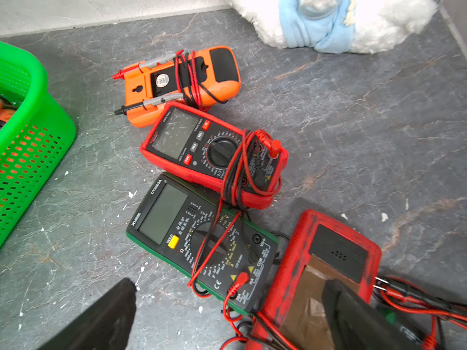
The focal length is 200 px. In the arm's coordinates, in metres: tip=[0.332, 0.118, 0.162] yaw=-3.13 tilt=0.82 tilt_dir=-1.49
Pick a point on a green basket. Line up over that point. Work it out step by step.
Green basket: pixel (5, 178)
Where the gripper would land: (242, 270)
Error right in the image: about -0.269 m
Error up in the image: about 0.087 m
Image right, in the arm's axes = (cos(yaw), sin(yaw)) = (cos(-3.13), sin(-3.13)) = (-1.000, -0.012)
Image up, in the arm's axes = (-sin(yaw), cos(yaw)) = (0.012, -1.000)
Move = error right * image right + error up * image up = -0.269 * (-1.000, -0.012) + 0.087 * (0.012, -1.000) = (0.270, -0.084) m
Goal = tip + move = (0.332, 0.118) + (0.270, -0.084) = (0.602, 0.034) m
Length of the move = sqrt(0.270^2 + (-0.084)^2) = 0.283 m
Lined up to begin with (within 0.02 m)? 0.283 >= 0.02, so no
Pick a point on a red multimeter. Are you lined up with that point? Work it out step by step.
Red multimeter: pixel (192, 143)
Where the gripper would land: (242, 270)
Error right in the image: about -0.060 m
Error up in the image: about 0.129 m
Image right, in the arm's axes = (cos(yaw), sin(yaw)) = (cos(-3.13), sin(-3.13)) = (-1.000, -0.012)
Image up, in the arm's axes = (-sin(yaw), cos(yaw)) = (0.012, -1.000)
Move = error right * image right + error up * image up = -0.060 * (-1.000, -0.012) + 0.129 * (0.012, -1.000) = (0.062, -0.128) m
Goal = tip + move = (0.332, 0.118) + (0.062, -0.128) = (0.394, -0.010) m
Length of the move = sqrt(0.062^2 + (-0.128)^2) = 0.142 m
Lined up (within 0.02 m)? 0.142 >= 0.02, so no
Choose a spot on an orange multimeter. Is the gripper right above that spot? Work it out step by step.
Orange multimeter: pixel (155, 79)
Where the gripper would land: (242, 270)
Error right in the image: about -0.125 m
Error up in the image: about 0.234 m
Image right, in the arm's axes = (cos(yaw), sin(yaw)) = (cos(-3.13), sin(-3.13)) = (-1.000, -0.012)
Image up, in the arm's axes = (-sin(yaw), cos(yaw)) = (0.012, -1.000)
Move = error right * image right + error up * image up = -0.125 * (-1.000, -0.012) + 0.234 * (0.012, -1.000) = (0.128, -0.233) m
Goal = tip + move = (0.332, 0.118) + (0.128, -0.233) = (0.460, -0.115) m
Length of the move = sqrt(0.128^2 + (-0.233)^2) = 0.266 m
Lined up (within 0.02 m)? 0.266 >= 0.02, so no
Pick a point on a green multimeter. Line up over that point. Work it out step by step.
Green multimeter: pixel (172, 219)
Where the gripper would land: (242, 270)
Error right in the image: about -0.081 m
Error up in the image: about 0.049 m
Image right, in the arm's axes = (cos(yaw), sin(yaw)) = (cos(-3.13), sin(-3.13)) = (-1.000, -0.012)
Image up, in the arm's axes = (-sin(yaw), cos(yaw)) = (0.012, -1.000)
Move = error right * image right + error up * image up = -0.081 * (-1.000, -0.012) + 0.049 * (0.012, -1.000) = (0.082, -0.048) m
Goal = tip + move = (0.332, 0.118) + (0.082, -0.048) = (0.414, 0.070) m
Length of the move = sqrt(0.082^2 + (-0.048)^2) = 0.095 m
Lined up to begin with (within 0.02 m)? 0.095 >= 0.02, so no
